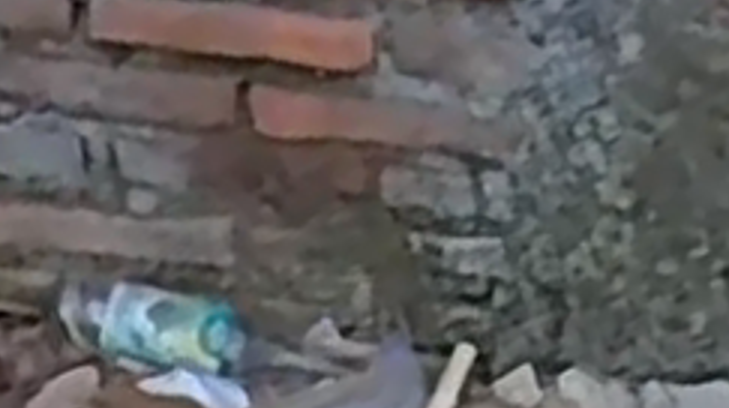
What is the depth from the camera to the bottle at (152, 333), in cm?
148.9
